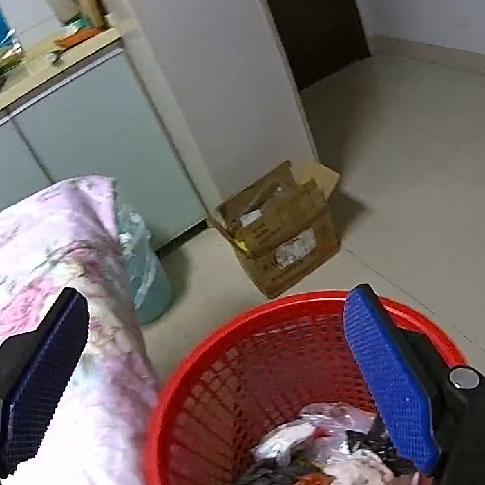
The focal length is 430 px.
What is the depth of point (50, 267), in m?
0.421
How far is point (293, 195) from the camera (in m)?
1.068
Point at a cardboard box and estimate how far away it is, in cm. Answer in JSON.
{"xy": [276, 224], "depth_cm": 106.8}
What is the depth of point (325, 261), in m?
1.183
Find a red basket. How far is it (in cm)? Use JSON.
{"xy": [280, 358], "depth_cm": 31.3}
